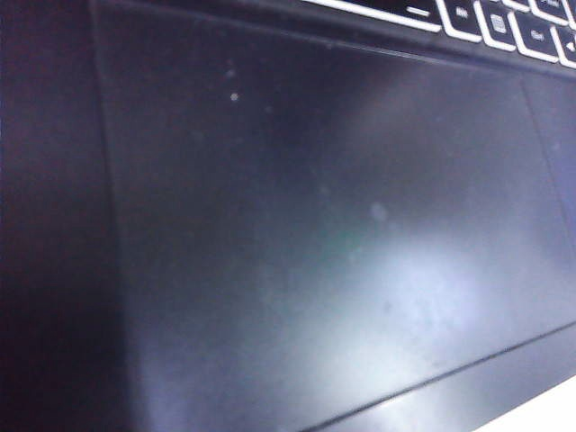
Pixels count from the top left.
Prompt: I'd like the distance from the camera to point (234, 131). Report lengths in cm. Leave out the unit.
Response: 6.7

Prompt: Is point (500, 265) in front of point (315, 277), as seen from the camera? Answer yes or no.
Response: No

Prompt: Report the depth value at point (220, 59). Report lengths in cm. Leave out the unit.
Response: 7.0

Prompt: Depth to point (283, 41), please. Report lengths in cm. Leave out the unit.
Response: 7.7

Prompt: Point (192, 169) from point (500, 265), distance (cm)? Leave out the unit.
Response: 6.8

